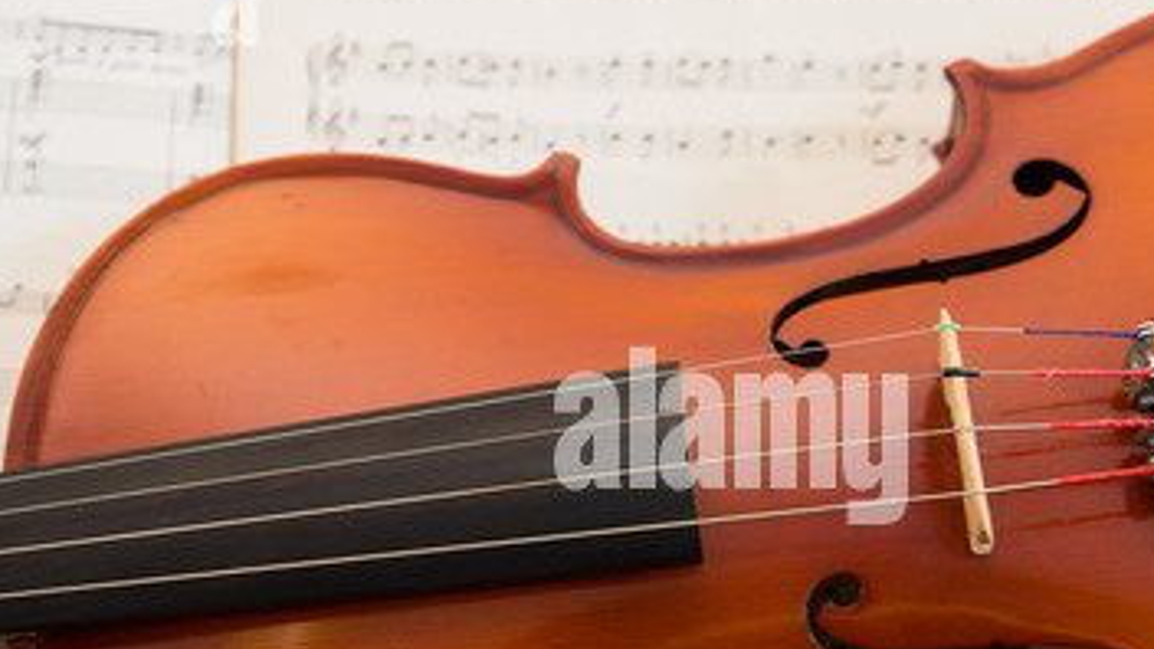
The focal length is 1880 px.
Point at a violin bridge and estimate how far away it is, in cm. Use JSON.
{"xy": [965, 440], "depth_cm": 34.0}
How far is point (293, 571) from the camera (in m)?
0.336
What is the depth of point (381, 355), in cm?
35.7
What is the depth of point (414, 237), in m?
0.368
